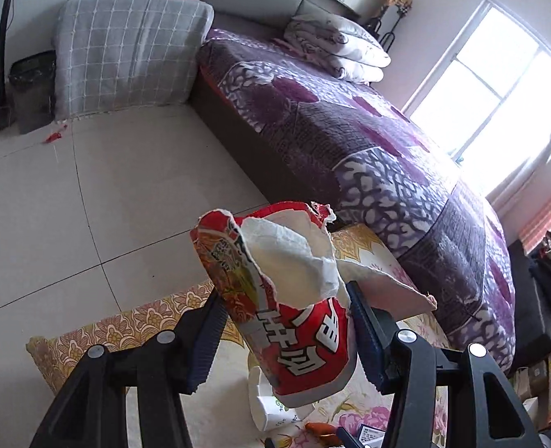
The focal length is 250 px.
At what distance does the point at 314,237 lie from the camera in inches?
4.28

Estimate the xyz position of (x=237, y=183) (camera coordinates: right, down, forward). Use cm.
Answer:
(-14.0, -14.7, 90.5)

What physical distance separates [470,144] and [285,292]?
8.923 feet

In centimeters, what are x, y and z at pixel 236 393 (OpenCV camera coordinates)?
(-5.1, 21.2, 26.3)

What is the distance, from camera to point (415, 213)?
0.582 m

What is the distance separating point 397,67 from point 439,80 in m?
0.462

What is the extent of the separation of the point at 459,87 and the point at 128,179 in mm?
2773

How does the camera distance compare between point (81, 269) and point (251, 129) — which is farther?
point (251, 129)

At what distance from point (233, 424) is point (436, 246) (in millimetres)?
578

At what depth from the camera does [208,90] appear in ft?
3.148

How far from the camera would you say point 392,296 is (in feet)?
0.364

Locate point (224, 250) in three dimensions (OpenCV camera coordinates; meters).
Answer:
(-0.019, 0.010, 0.091)

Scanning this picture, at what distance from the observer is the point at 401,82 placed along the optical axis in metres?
2.077

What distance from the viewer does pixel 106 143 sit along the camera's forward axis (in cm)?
75.1

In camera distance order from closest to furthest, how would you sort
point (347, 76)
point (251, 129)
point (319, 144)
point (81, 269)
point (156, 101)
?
1. point (81, 269)
2. point (319, 144)
3. point (251, 129)
4. point (156, 101)
5. point (347, 76)

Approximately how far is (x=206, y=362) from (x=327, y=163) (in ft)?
2.124

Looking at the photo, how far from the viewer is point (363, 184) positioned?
24.35 inches

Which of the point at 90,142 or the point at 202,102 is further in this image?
the point at 202,102

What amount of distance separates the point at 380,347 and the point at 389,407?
1.310ft

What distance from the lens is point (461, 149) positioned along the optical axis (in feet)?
6.353

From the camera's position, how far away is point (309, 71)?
115.5 cm

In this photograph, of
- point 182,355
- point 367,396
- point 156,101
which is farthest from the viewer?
point 156,101
